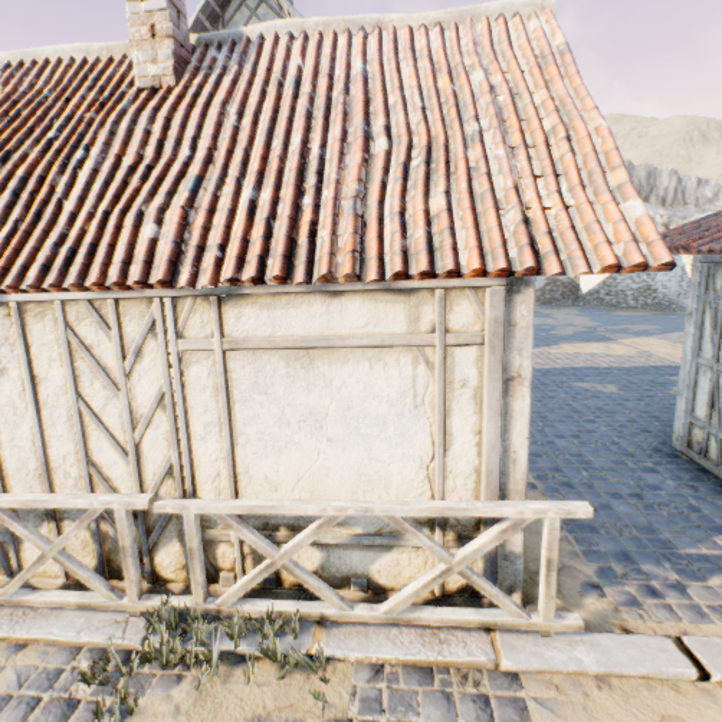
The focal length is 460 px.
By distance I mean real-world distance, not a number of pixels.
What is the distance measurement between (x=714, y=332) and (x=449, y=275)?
16.7 feet

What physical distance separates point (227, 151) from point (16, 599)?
4623 millimetres

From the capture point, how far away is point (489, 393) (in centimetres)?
372

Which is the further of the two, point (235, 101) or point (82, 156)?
point (235, 101)

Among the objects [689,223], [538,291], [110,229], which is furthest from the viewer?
[538,291]

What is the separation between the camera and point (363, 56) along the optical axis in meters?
5.28

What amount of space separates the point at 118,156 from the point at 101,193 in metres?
0.59

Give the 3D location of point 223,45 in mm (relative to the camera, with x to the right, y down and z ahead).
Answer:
(-1793, -4105, 5820)

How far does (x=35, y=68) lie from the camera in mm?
5915

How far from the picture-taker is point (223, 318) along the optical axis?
3748mm

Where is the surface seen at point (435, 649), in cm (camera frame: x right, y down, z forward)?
(57, 227, 370)

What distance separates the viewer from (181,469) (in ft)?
13.3

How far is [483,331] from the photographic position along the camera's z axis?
12.0 ft

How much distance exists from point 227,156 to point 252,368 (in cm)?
221

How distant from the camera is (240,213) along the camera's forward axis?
155 inches

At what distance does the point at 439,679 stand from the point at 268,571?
153 cm

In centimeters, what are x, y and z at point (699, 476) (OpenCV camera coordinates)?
(460, 157, 652)

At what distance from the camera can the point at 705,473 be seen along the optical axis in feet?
21.7

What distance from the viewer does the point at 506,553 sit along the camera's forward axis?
13.4ft

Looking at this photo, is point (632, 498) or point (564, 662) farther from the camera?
point (632, 498)

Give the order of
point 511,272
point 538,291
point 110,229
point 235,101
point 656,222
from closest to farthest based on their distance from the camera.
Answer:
point 511,272, point 110,229, point 235,101, point 538,291, point 656,222

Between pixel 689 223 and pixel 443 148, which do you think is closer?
pixel 443 148

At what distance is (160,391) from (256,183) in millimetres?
2054
